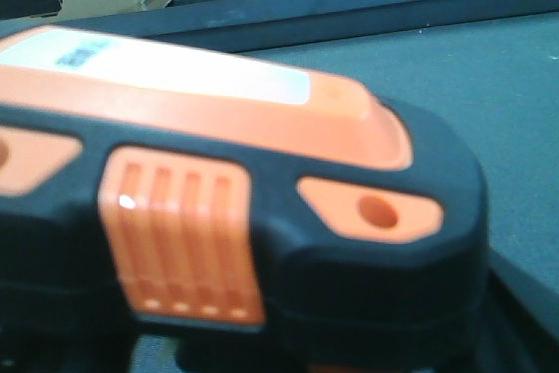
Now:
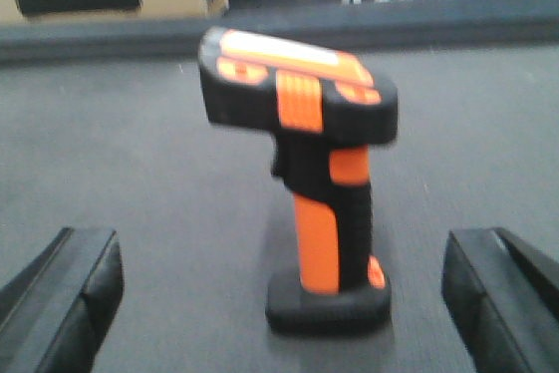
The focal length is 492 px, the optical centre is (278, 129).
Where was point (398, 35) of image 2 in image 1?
[378, 16]
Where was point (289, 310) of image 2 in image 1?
out of view
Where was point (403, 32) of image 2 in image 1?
[383, 12]
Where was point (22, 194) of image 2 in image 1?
out of view
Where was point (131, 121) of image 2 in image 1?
hidden
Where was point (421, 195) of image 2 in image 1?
hidden
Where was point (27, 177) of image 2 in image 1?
out of view
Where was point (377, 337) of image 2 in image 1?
out of view
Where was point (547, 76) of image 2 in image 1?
out of view
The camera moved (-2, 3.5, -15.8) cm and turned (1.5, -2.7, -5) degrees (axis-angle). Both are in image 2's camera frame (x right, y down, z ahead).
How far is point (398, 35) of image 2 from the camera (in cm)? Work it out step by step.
Match in image 1: (378, 16)
Lens distortion: small
Without the rotation = (378, 16) rotated by (-1.5, 2.7, 5) degrees = (411, 38)
Parallax in x = 411 − 398 = 13 px
Pixels from centre = 411 − 278 = 133 px
Depth = (focal length × move right − pixels from centre × move ahead) ÷ parallax = (492 × (-2) − 133 × (-15.8)) ÷ 13 = (-984 − (-2101.4)) ÷ 13 = 1117.4 ÷ 13 = 86.0 cm
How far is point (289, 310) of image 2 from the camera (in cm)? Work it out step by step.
Match in image 1: out of view, so can't triangulate
Depth by eye ≈ 30.1 cm
